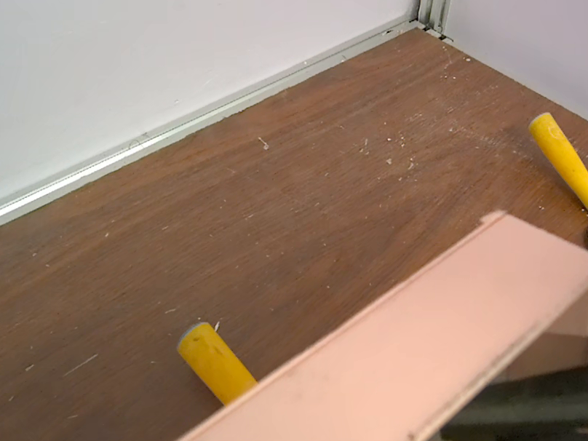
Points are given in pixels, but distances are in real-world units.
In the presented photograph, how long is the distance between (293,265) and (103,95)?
0.774 ft

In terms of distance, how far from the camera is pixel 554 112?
0.512 metres

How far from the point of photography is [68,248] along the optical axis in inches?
16.24

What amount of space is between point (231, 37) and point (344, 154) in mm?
167

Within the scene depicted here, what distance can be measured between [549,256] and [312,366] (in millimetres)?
57

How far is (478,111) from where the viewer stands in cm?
51.1

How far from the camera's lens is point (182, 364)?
1.132 ft

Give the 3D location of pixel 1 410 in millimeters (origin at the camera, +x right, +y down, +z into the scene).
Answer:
(-179, 111, 334)

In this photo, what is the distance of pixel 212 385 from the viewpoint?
1.045ft

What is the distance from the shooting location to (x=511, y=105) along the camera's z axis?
51.7 centimetres

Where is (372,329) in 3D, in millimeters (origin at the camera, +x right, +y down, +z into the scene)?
(16, 20, 94)

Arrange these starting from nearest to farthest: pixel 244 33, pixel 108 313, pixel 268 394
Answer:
pixel 268 394, pixel 108 313, pixel 244 33

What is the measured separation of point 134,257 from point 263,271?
10.3cm

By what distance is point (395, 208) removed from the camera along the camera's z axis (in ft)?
1.376

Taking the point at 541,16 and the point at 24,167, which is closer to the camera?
the point at 24,167

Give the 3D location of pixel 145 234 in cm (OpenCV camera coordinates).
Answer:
(-11.7, 1.1, 41.6)

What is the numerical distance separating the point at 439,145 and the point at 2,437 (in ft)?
1.327

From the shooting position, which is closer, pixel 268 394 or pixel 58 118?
pixel 268 394

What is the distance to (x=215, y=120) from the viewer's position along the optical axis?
0.502 m

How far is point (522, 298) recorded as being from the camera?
0.094m

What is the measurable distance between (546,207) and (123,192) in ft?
1.238

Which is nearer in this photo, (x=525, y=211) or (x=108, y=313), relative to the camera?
(x=108, y=313)

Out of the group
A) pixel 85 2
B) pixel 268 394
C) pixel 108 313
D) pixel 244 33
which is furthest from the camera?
pixel 244 33
